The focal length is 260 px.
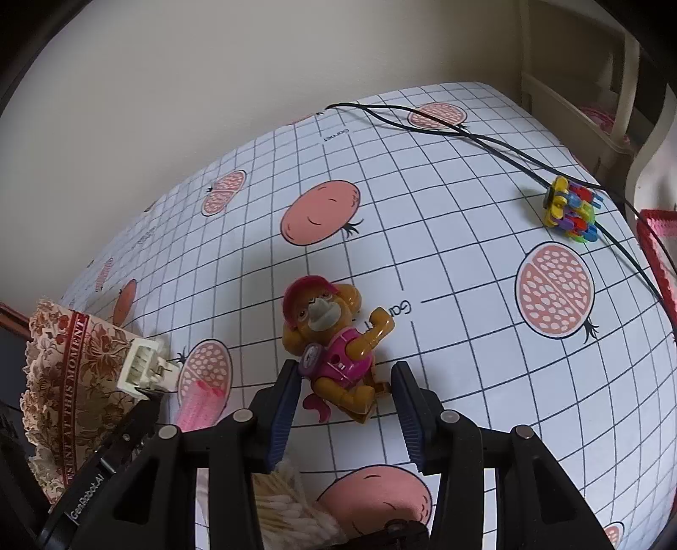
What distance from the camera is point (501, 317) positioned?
127 mm

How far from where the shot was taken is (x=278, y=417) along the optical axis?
0.080m

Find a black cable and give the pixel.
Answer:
(465, 135)

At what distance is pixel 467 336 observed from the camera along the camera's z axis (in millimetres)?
132

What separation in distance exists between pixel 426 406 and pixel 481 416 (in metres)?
0.058

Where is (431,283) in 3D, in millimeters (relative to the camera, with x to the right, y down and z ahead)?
(59, -4, 154)

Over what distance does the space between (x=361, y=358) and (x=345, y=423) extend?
0.047m

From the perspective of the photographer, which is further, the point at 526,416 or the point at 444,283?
the point at 444,283

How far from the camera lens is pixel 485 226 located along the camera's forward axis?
15.5 centimetres

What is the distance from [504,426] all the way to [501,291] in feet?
0.258

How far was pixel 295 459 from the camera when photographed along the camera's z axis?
0.131m

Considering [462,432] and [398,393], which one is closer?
[462,432]

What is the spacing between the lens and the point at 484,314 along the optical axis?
0.133 metres

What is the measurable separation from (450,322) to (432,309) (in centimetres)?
1.4

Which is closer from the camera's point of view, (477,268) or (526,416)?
(526,416)

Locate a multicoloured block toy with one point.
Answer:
(571, 209)

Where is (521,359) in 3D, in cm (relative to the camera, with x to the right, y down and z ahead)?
(10.2, 3.8, 11.3)

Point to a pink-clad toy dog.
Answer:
(334,342)

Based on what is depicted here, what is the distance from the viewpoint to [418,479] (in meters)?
0.103

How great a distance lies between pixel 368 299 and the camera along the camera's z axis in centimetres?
16.5
